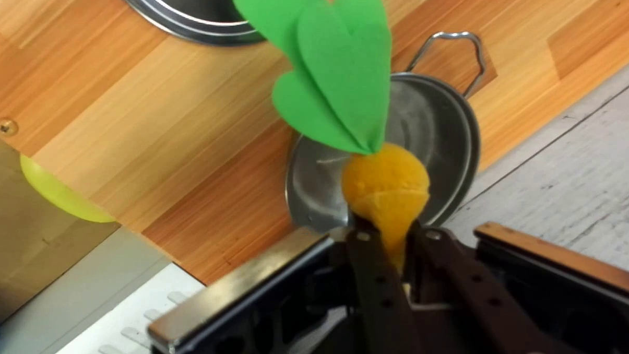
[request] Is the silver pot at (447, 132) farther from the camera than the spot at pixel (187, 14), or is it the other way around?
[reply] The silver pot at (447, 132), it's more distant.
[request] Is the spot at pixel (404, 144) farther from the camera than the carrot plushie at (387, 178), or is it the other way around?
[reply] The spot at pixel (404, 144), it's more distant.
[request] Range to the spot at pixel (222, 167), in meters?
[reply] Depth: 0.199 meters.
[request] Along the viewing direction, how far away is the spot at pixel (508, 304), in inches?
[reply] Close to 3.5 inches.
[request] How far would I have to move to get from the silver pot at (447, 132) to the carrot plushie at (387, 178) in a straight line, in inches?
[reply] Best guess: 3.1 inches.
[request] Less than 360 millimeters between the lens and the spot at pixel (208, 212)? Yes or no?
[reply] Yes.
